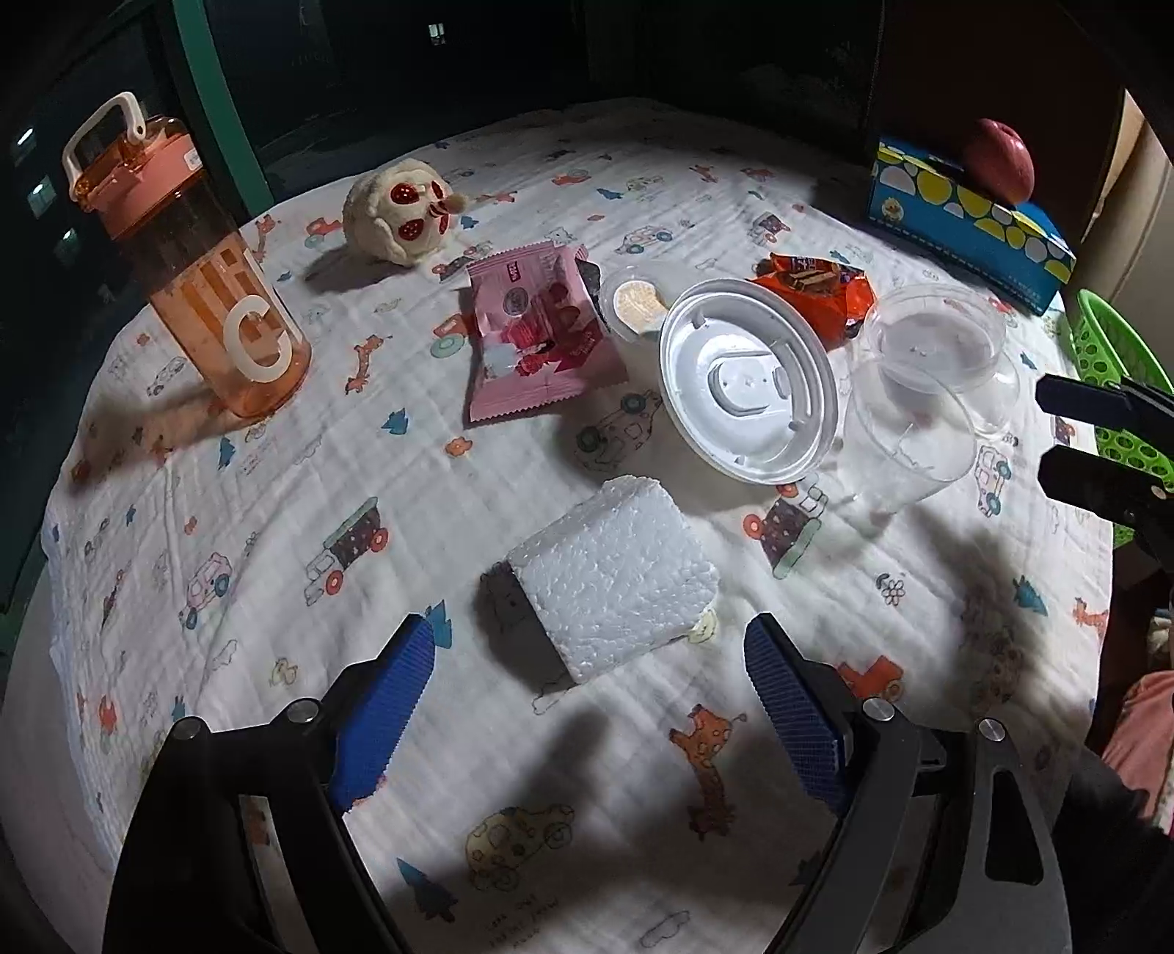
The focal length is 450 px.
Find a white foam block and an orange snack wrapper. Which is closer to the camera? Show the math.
White foam block: pixel (617, 577), depth ≈ 14.9 cm
Orange snack wrapper: pixel (833, 296), depth ≈ 21.3 cm
Comparison: 14.9 < 21.3
Closer: white foam block
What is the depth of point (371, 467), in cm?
21.1
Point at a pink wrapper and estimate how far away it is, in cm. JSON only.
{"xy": [548, 349], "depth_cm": 22.0}
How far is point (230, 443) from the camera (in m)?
0.233
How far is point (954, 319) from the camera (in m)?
0.196
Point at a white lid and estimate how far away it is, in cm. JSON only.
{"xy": [748, 385], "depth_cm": 18.9}
